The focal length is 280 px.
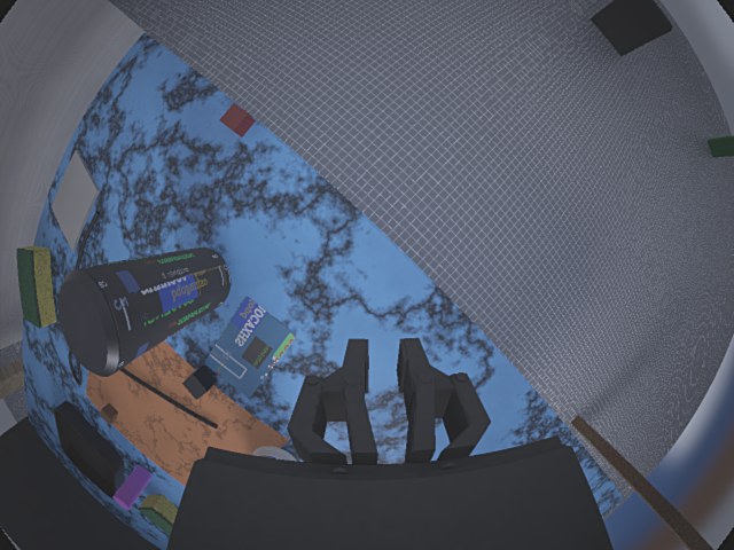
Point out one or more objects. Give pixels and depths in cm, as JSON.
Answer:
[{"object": "can", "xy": [138, 304], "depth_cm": 9.8}, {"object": "cube", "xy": [237, 119], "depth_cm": 17.1}, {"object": "cylinder", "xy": [138, 482], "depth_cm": 22.0}, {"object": "card", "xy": [249, 346], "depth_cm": 21.8}, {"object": "tile", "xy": [75, 199], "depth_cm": 18.2}, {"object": "block", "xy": [200, 382], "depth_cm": 20.3}]

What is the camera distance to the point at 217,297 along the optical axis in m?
0.18

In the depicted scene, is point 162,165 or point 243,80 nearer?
point 162,165

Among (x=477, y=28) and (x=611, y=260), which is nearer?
(x=477, y=28)

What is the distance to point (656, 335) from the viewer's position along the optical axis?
39.82 inches

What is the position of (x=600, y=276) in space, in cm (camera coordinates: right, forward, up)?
(103.6, 92.4, -0.8)

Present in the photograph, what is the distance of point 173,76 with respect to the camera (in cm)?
17.4

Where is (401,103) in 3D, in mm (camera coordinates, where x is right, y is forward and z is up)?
(116, 795, 570)

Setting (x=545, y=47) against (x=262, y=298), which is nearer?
(x=262, y=298)

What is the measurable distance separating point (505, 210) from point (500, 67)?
1.933ft

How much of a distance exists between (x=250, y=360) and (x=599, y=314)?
54.63 inches

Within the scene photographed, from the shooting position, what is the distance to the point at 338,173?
0.83 m

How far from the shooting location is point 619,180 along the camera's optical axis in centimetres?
85.5

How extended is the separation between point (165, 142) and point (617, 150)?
1584 millimetres

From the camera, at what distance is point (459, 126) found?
0.81m

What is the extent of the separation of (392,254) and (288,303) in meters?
0.09

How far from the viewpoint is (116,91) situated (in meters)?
0.17

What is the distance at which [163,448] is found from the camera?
240 mm
